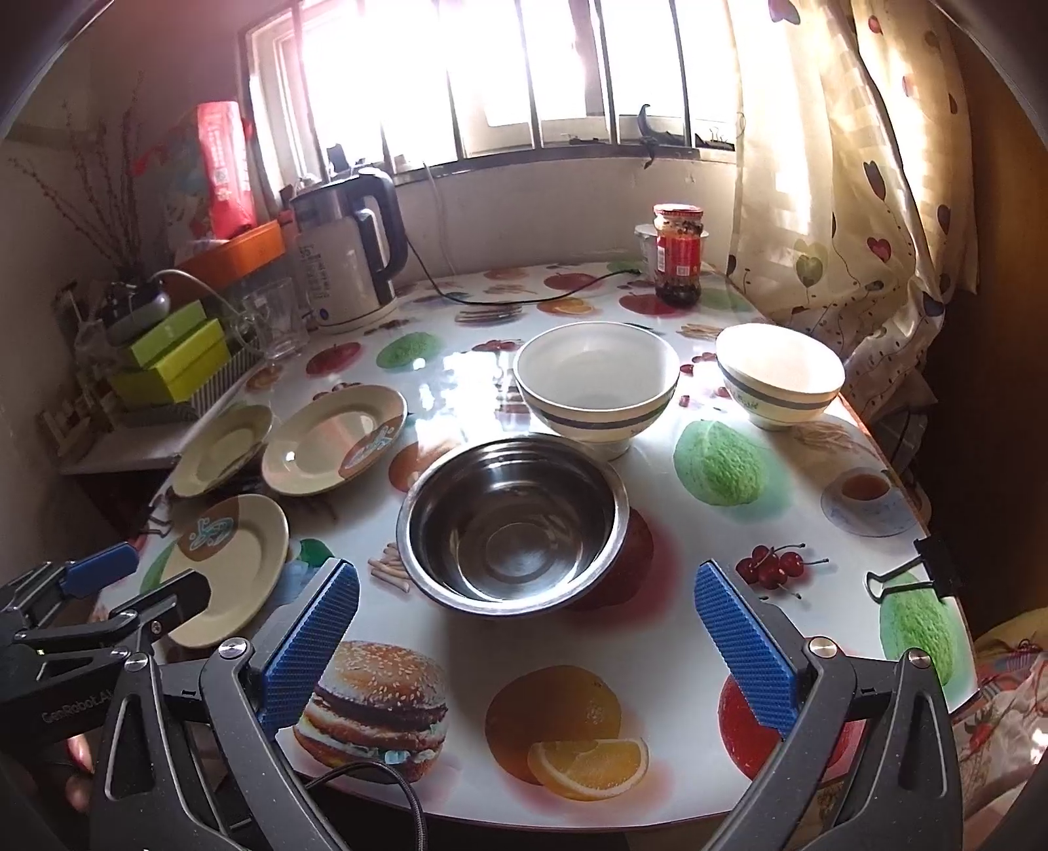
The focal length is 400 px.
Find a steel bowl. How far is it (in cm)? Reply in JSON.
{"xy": [515, 524], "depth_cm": 25.6}
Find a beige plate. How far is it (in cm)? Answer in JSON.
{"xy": [340, 433], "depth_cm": 35.1}
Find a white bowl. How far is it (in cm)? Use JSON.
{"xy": [598, 382], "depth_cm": 29.2}
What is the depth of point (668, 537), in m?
0.23
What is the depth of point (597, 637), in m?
0.19
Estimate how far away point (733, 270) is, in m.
0.58
